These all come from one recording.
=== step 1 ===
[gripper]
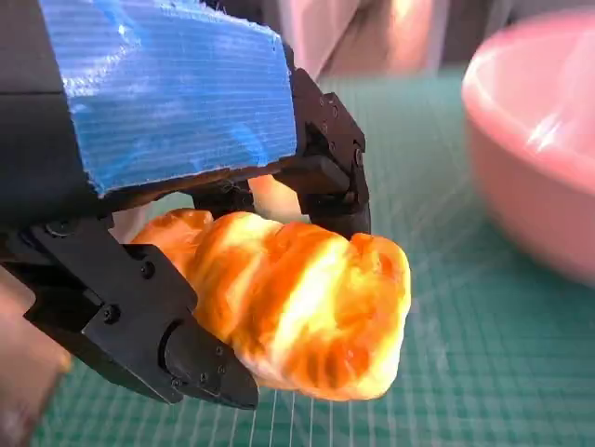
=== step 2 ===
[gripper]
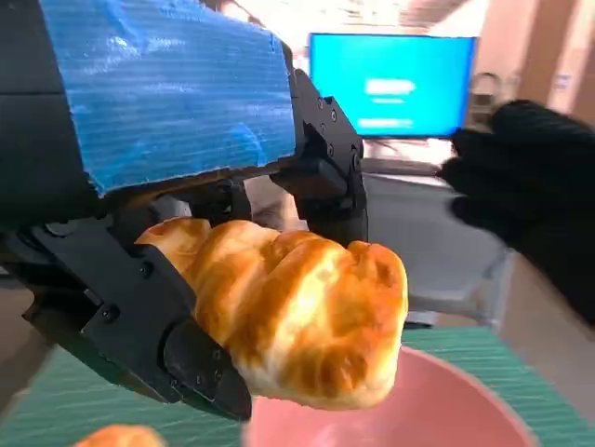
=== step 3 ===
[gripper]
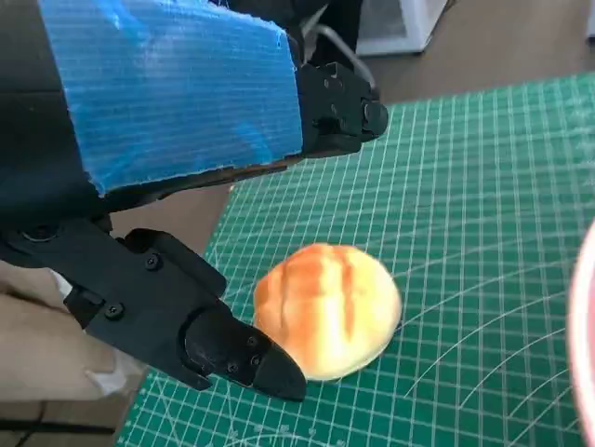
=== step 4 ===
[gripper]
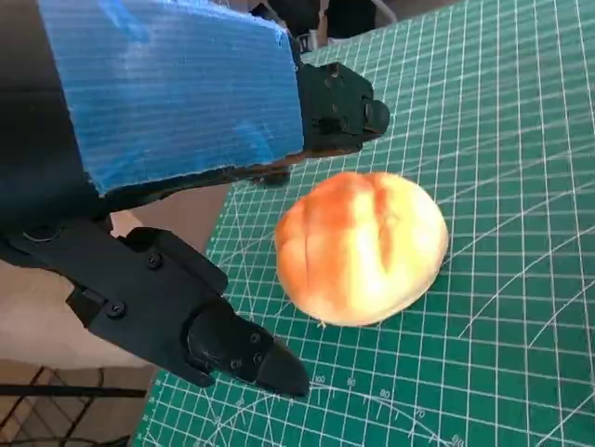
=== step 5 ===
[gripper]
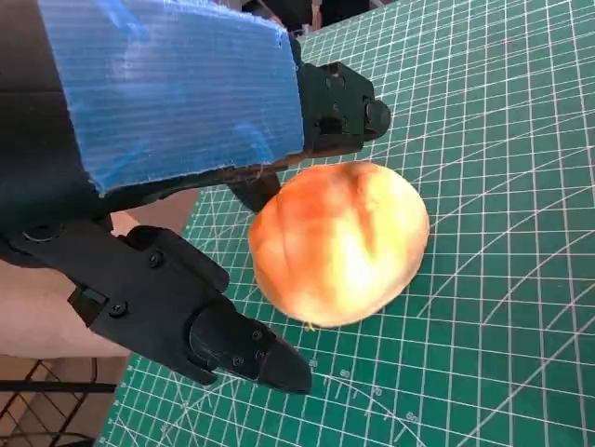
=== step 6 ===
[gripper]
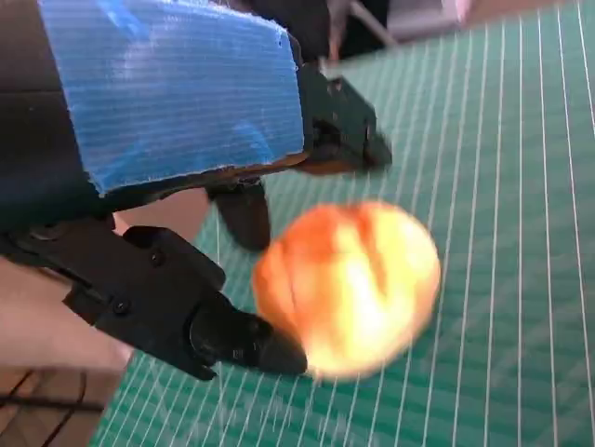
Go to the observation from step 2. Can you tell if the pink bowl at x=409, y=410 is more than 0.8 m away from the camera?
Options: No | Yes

No

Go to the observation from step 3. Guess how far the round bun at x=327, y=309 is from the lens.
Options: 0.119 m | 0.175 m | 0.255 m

0.175 m

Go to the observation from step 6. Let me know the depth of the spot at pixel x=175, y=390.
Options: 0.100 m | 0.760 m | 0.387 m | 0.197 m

0.197 m

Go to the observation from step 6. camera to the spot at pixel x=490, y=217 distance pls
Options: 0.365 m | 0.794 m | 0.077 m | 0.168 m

0.168 m

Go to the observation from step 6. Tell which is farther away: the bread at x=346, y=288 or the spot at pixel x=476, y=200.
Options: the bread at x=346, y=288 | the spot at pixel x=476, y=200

the spot at pixel x=476, y=200

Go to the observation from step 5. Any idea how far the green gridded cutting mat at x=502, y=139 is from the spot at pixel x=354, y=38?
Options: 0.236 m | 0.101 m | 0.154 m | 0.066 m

0.154 m

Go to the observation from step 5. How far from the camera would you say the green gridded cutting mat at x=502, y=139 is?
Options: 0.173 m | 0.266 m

0.173 m

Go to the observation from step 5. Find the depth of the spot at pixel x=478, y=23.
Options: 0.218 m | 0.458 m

0.218 m

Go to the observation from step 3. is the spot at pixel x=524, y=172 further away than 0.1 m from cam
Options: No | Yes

Yes

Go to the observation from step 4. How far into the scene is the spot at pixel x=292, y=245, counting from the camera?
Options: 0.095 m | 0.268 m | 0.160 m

0.160 m

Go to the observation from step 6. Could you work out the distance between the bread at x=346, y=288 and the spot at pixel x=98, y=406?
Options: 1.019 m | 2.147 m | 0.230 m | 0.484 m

1.019 m

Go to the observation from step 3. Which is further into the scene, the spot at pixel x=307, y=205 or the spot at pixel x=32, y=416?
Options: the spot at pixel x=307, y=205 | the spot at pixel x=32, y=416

the spot at pixel x=32, y=416

